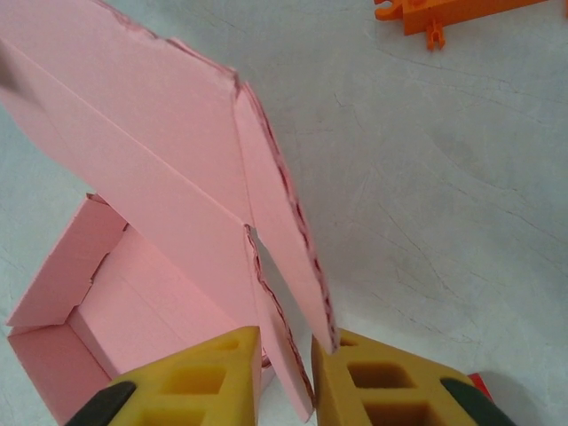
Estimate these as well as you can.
The spot at (x=184, y=386) and the spot at (x=508, y=104) differ in depth, and the closer of them is the spot at (x=184, y=386).
Looking at the spot at (x=140, y=349) and the spot at (x=549, y=201), what sits nearer the lens is the spot at (x=549, y=201).
Between the spot at (x=30, y=364) and the spot at (x=542, y=322), the more distant from the lens is the spot at (x=30, y=364).
